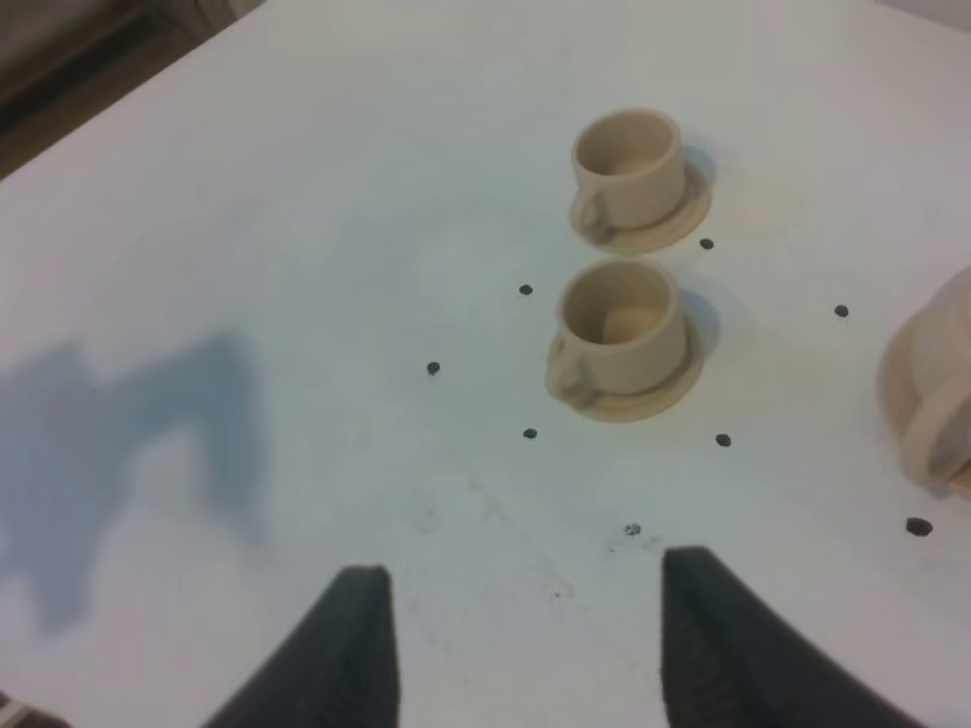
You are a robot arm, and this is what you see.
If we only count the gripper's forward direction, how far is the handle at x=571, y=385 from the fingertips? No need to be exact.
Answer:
29 centimetres
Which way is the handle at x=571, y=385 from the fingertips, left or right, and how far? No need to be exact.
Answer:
Right by 4 centimetres
